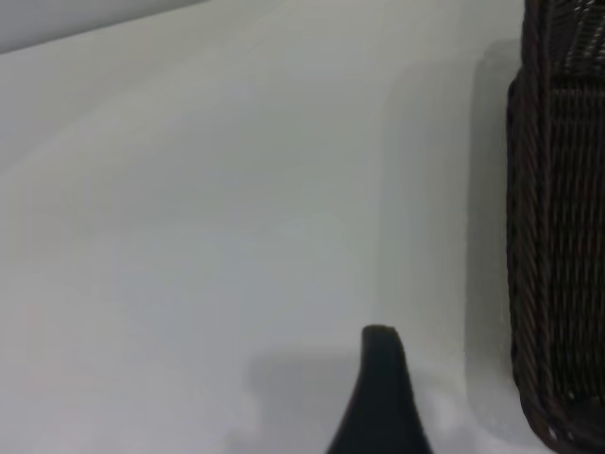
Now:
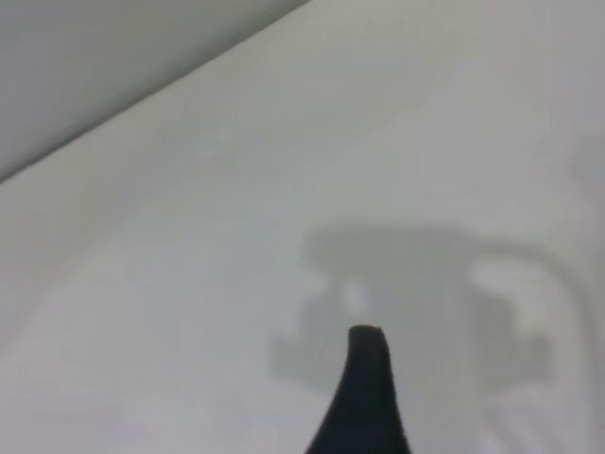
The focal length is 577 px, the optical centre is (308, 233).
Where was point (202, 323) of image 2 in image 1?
[176, 181]
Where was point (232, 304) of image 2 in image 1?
[204, 170]
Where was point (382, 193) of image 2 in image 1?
[343, 114]
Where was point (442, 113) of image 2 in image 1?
[401, 68]
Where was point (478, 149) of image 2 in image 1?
[422, 99]
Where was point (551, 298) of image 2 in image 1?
[450, 214]
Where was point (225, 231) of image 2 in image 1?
[214, 116]
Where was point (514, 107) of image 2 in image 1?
[454, 75]
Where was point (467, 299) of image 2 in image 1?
[388, 203]
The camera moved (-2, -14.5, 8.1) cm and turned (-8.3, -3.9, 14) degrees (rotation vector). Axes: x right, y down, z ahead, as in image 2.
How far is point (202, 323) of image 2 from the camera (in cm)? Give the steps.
In image 1: (176, 181)
Lens distortion: small
Without the rotation = (176, 181) rotated by (8.3, 3.9, -14) degrees = (195, 126)
Shift in y = 126 - 323 = -197 px
Pixels from centre = 126 - 233 = -107 px
Depth = (focal length * move down - pixels from centre * move ahead) / shift = (577 * (-14.5) - (-107) * 8.1) / (-197) = (-8366.5 - (-866.7)) / (-197) = -7499.8 / (-197) = 38.1 cm
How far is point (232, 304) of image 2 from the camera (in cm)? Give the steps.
In image 1: (204, 170)
Lens distortion: small
Without the rotation = (204, 170) rotated by (8.3, 3.9, -14) degrees = (219, 108)
Shift in y = 108 - 304 = -196 px
Pixels from centre = 108 - 233 = -125 px
Depth = (focal length * move down - pixels from centre * move ahead) / shift = (577 * (-14.5) - (-125) * 8.1) / (-196) = (-8366.5 - (-1012.5)) / (-196) = -7354 / (-196) = 37.5 cm
